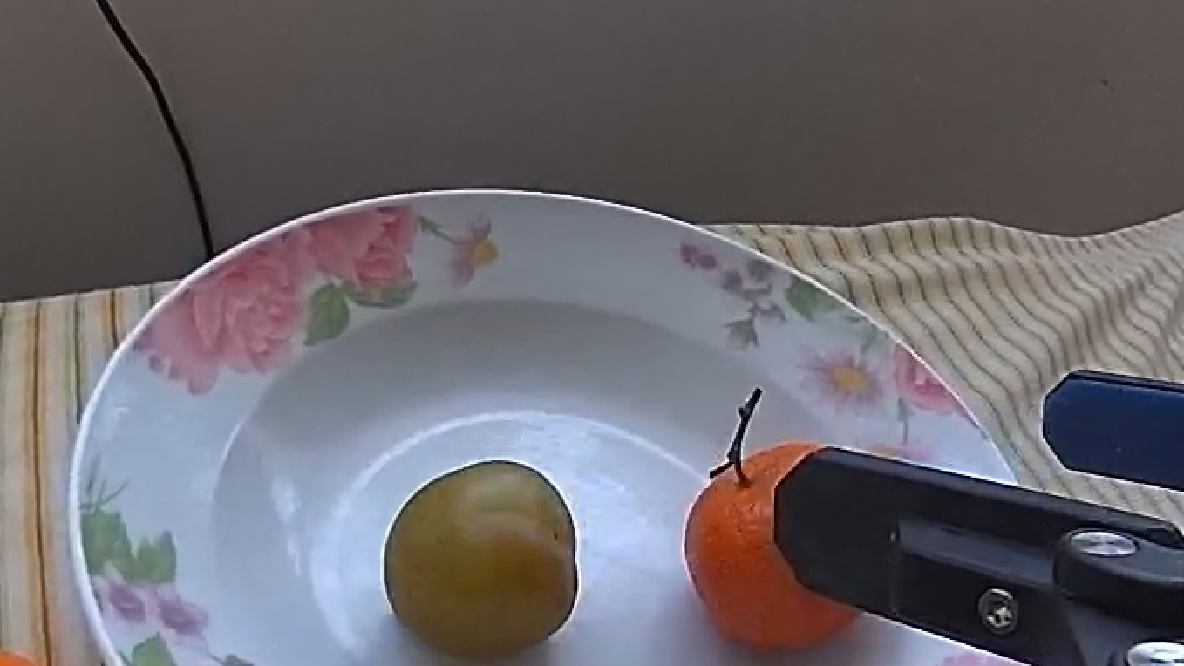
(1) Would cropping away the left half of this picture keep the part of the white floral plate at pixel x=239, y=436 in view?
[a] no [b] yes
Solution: a
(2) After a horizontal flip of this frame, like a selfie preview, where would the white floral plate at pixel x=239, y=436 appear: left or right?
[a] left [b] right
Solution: b
